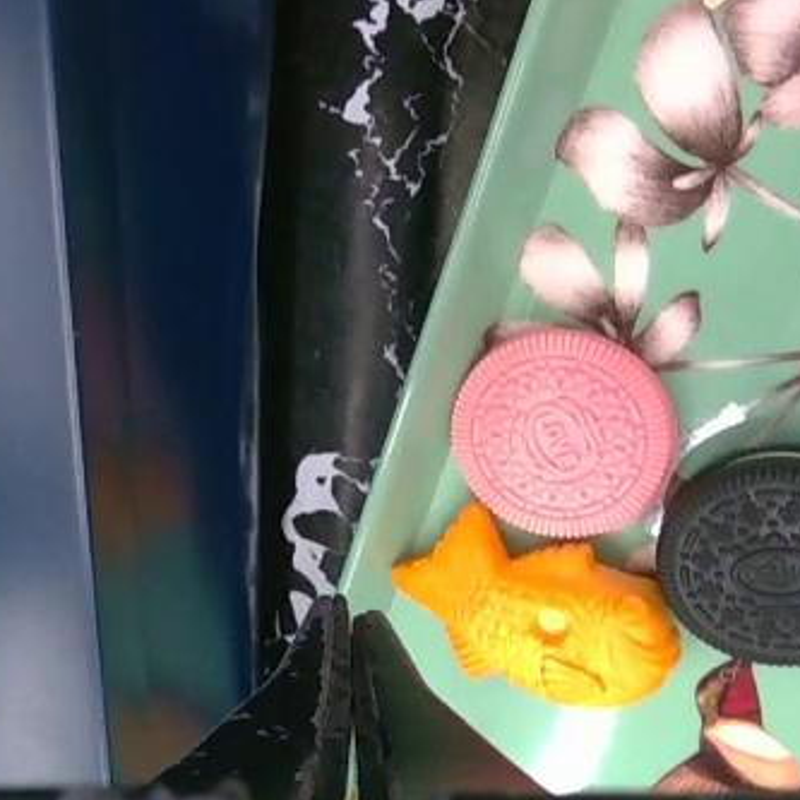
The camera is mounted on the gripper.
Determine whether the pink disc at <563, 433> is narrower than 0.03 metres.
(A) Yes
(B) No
(B) No
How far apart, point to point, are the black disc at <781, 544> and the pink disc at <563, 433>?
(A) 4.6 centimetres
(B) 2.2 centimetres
(A) 4.6 centimetres
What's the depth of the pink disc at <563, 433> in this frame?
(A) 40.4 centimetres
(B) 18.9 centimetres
(B) 18.9 centimetres
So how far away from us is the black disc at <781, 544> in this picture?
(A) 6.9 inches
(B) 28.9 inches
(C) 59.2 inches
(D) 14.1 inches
(A) 6.9 inches
